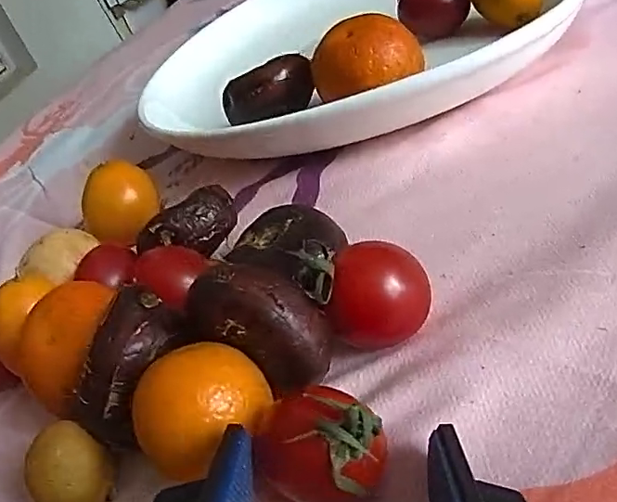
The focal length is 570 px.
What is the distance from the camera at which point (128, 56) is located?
1.805 feet

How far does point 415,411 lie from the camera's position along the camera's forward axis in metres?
0.13

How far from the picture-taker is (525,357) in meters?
0.13

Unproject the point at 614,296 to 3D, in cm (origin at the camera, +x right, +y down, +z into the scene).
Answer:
(8.0, 1.1, 13.4)

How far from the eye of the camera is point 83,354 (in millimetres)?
159

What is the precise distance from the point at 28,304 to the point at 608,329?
188mm

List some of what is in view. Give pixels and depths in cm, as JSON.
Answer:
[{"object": "red tomato", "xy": [326, 447], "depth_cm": 11.2}]

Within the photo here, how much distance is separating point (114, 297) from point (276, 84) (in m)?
0.12

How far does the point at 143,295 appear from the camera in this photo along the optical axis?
155 mm

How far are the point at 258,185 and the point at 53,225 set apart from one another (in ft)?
0.49

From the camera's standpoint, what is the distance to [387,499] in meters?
0.12

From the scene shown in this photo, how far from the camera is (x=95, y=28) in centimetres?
143.9

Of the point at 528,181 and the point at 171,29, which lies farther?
the point at 171,29

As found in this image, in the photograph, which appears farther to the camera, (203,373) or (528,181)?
(528,181)

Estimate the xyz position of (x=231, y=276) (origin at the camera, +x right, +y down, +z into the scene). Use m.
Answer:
(-0.020, 0.006, 0.144)

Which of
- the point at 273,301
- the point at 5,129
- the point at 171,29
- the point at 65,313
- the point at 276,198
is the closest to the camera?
the point at 273,301

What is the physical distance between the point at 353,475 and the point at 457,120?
0.16 meters

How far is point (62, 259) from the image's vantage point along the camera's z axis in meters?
0.22
